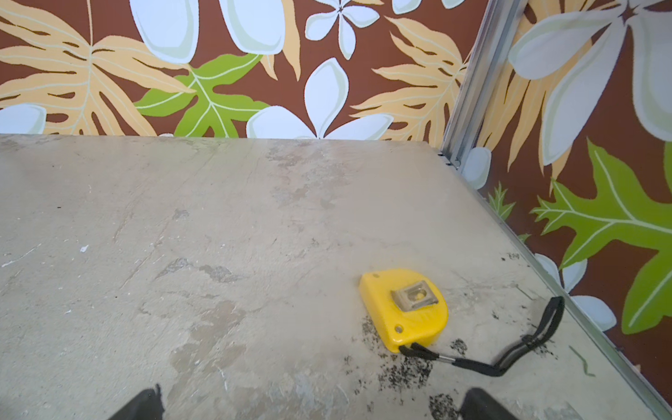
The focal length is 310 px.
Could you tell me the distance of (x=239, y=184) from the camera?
0.359m

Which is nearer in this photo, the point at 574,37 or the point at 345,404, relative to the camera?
the point at 345,404

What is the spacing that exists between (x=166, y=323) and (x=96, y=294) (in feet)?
0.216

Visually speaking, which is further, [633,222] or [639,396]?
[633,222]

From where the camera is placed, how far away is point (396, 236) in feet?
1.041

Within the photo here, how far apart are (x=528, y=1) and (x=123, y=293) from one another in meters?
0.543

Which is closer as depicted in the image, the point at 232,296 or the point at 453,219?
the point at 232,296

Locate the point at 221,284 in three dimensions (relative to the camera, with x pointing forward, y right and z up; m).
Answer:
(0.242, -0.095, -0.058)

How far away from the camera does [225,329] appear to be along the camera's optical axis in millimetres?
211

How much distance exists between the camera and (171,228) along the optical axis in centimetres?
28.6

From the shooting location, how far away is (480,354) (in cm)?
22.3

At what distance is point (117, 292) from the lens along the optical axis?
0.222m

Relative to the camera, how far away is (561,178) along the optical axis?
0.367 meters

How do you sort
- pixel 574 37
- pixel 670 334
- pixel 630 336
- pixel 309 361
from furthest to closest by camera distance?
pixel 574 37, pixel 630 336, pixel 670 334, pixel 309 361

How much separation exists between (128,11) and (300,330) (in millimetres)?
413

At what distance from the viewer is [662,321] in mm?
270

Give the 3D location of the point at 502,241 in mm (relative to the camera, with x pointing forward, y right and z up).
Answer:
(331, 169, -32)

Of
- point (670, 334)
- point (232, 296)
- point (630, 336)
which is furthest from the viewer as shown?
point (630, 336)

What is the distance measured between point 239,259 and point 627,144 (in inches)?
14.21

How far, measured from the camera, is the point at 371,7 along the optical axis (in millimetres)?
421

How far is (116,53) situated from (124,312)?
1.120 ft

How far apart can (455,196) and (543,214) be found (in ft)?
0.331

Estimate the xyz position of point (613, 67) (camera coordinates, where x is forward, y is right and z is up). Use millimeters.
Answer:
(318, 256, 122)
